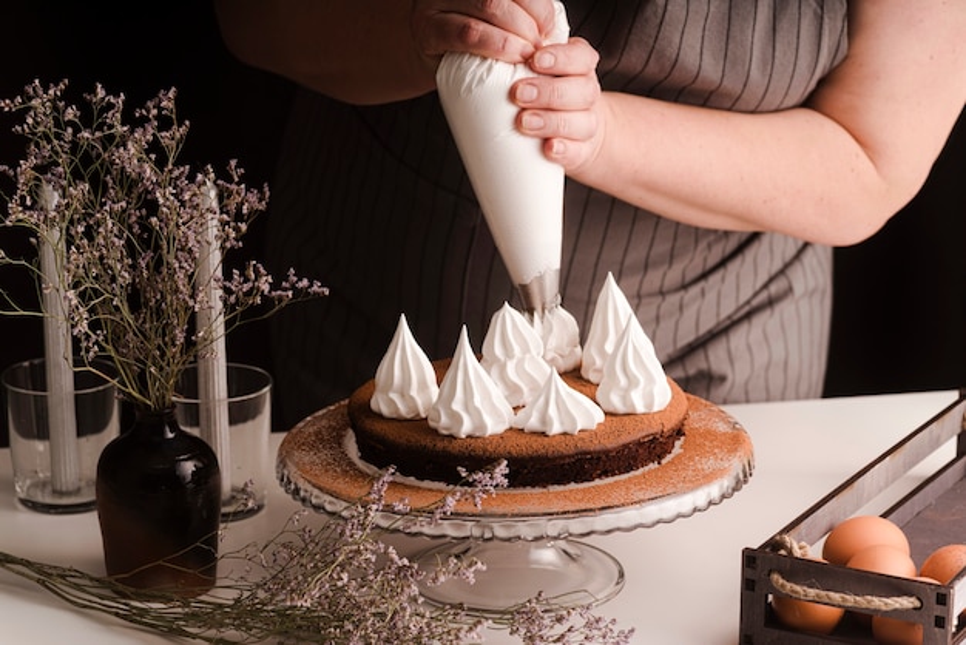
**Estimate depth: the glass cake stand. Use feet.**
4.6

**Check: the brown egg @ <861, 537> nearer than 2.1 feet to camera? Reply YES or NO.**
NO

**Guess how far the cake stand base is from the lens. Use feet.**
4.9

**Please tell me the depth of the black ceramic vase @ <159, 506> as seen from the camera. Use feet.**
4.7

**What's the length of the vector from the glass cake stand @ <526, 516> to the cake @ <523, 403> (feet)?**
0.5

**What's the camera depth reading for the cake @ <523, 403> (feet)?**
5.0

